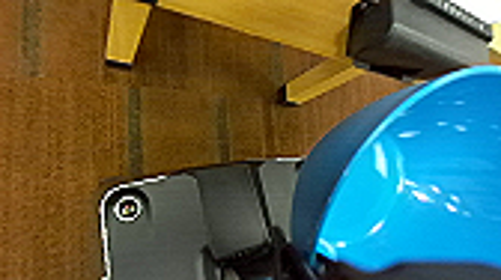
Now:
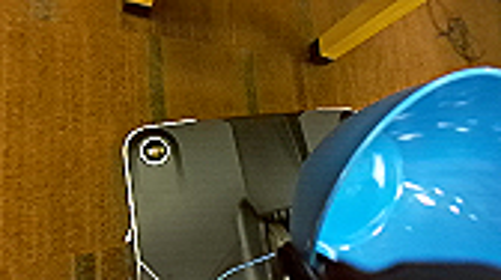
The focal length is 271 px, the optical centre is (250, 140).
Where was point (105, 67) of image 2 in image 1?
[88, 117]
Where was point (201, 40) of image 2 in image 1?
[177, 88]
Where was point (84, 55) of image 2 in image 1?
[69, 106]
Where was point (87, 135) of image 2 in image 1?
[70, 180]
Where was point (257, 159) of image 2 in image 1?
[220, 208]
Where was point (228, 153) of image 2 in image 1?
[193, 206]
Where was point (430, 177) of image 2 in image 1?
moved
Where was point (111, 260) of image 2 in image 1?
out of view
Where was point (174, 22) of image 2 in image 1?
[153, 73]
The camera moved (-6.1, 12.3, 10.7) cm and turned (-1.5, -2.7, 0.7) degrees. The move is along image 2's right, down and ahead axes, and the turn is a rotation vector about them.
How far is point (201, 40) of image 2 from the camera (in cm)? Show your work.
Match in image 1: (177, 88)
Lens distortion: small
Corrected for the turn = (177, 88) rotated by (1.5, 2.7, -0.7) degrees = (190, 82)
Disparity in y = 82 - 40 = 42 px
Pixels from centre = 82 - 140 = -58 px
Depth = (focal length × move down - pixels from centre × move ahead) / disparity = (271 × 12.3 - (-58) × 10.7) / 42 = (3333.3 - (-620.6)) / 42 = 3953.9 / 42 = 94.1 cm
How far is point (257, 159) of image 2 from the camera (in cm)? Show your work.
Match in image 1: (220, 208)
Lens distortion: small
Corrected for the turn = (220, 208) rotated by (1.5, 2.7, -0.7) degrees = (234, 201)
Disparity in y = 201 - 159 = 42 px
Pixels from centre = 201 - 140 = 61 px
Depth = (focal length × move down - pixels from centre × move ahead) / disparity = (271 × 12.3 - 61 × 10.7) / 42 = (3333.3 - 652.7) / 42 = 2680.6 / 42 = 63.8 cm
